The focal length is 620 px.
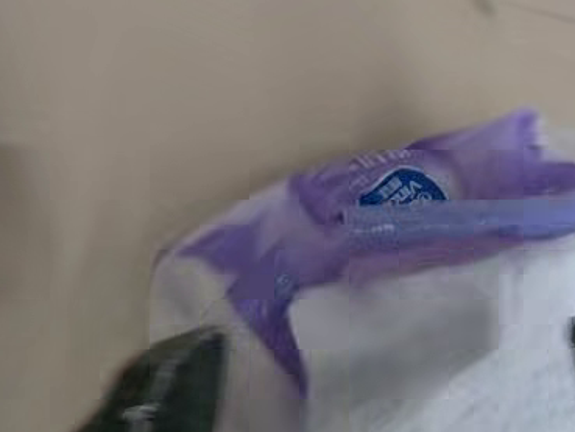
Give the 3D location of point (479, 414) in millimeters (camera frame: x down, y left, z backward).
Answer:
(37, -36, -109)

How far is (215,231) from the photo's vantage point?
141 millimetres

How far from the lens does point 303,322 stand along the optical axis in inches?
4.42

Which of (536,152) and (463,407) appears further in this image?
(536,152)

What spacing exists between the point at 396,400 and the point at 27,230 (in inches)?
4.01

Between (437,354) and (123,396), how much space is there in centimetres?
5.8

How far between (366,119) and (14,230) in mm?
116

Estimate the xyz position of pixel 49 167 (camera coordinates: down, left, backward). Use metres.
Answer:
(-0.012, 0.062, -0.168)

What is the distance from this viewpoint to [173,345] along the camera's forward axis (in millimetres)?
89

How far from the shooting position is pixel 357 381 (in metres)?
0.11

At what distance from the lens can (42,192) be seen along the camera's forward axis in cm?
16.3

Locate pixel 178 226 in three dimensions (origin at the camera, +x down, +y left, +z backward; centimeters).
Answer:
(0.3, 2.9, -16.9)

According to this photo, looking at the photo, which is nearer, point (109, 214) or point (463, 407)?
point (463, 407)

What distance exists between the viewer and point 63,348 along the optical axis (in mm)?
143

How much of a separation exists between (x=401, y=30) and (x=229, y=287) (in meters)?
0.16

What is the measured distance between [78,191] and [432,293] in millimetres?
100

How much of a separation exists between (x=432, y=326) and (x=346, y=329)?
0.02 meters

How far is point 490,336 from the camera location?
0.11 metres

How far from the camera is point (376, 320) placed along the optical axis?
112 millimetres

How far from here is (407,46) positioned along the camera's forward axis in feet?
0.80
